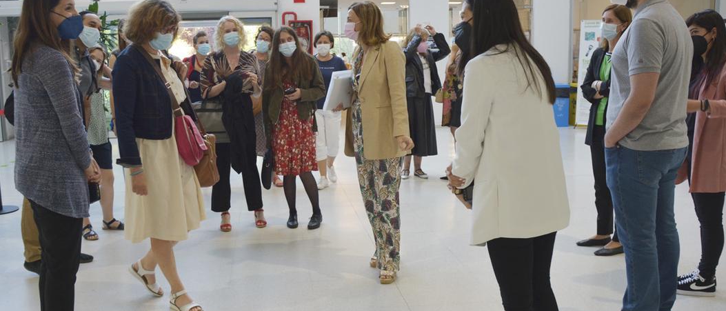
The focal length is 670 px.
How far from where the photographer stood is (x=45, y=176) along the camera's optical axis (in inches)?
99.2

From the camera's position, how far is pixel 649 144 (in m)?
2.73

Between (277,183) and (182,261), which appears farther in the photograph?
(277,183)

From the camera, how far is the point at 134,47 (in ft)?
10.2

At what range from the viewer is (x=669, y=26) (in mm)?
2648

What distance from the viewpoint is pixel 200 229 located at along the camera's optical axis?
521 cm

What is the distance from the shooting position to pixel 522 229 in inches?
86.7

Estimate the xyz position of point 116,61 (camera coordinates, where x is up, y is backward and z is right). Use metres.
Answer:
(0.44, -3.07, -1.15)

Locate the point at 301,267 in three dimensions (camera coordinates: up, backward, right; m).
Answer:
(-0.70, -4.17, -0.39)

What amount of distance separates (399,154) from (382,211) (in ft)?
1.23

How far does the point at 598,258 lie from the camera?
4.26 m

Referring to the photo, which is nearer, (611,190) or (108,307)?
(611,190)

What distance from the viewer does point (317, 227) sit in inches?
201

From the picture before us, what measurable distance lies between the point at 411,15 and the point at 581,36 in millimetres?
2938

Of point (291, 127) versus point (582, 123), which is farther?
point (582, 123)

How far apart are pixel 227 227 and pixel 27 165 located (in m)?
2.62

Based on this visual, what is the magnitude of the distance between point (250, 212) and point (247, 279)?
6.18 ft

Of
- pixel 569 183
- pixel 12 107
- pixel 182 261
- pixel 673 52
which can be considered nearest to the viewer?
pixel 673 52

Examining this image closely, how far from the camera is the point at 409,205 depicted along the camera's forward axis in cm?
588

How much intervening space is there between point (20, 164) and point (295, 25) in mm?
8748

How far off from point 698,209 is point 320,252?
229 cm

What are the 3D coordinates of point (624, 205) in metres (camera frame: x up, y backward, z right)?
(-0.21, -2.85, 1.10)

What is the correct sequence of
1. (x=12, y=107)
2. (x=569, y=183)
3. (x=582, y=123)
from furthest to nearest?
(x=582, y=123), (x=569, y=183), (x=12, y=107)
